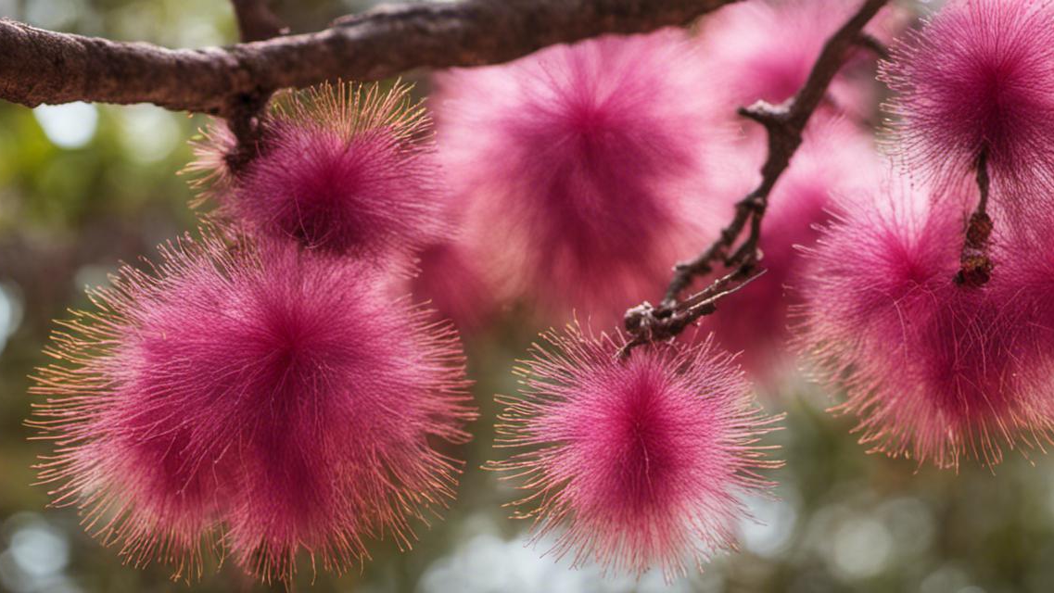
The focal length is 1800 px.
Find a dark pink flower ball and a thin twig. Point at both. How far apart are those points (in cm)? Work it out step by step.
Dark pink flower ball: pixel (250, 409), depth ≈ 27.2 cm
Thin twig: pixel (978, 233), depth ≈ 26.5 cm
Offset across the image ≈ 11.1 cm
Depth offset = 27.2 - 26.5 = 0.7 cm
Straight-line distance = sqrt(offset across the image^2 + depth offset^2) = sqrt(11.1^2 + 0.7^2) = 11.1 cm
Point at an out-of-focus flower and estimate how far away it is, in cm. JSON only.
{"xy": [978, 334], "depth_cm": 27.5}
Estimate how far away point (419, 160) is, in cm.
29.4
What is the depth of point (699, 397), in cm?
27.6
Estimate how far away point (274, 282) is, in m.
0.277
